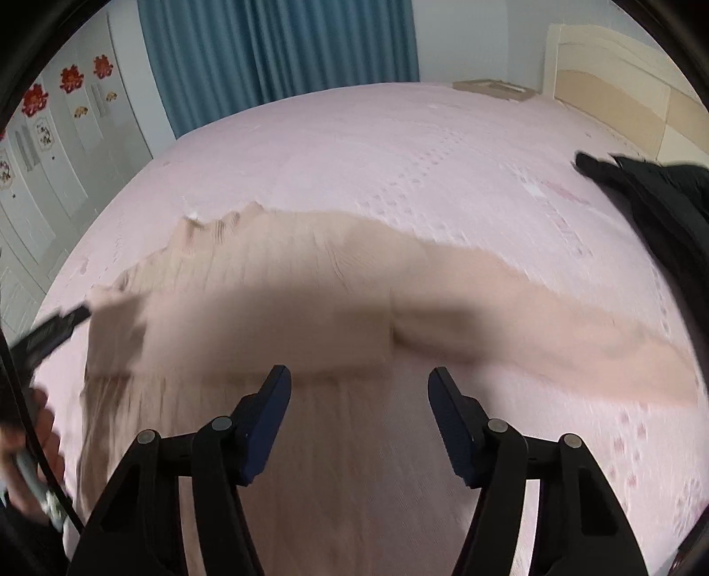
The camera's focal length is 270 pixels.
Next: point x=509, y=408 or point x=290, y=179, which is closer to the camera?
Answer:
point x=509, y=408
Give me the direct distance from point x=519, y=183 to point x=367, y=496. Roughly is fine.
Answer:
approx. 423 millimetres
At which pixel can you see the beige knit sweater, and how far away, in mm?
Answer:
x=266, y=284, 245 millimetres
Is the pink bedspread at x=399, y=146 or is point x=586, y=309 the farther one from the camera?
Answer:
the pink bedspread at x=399, y=146
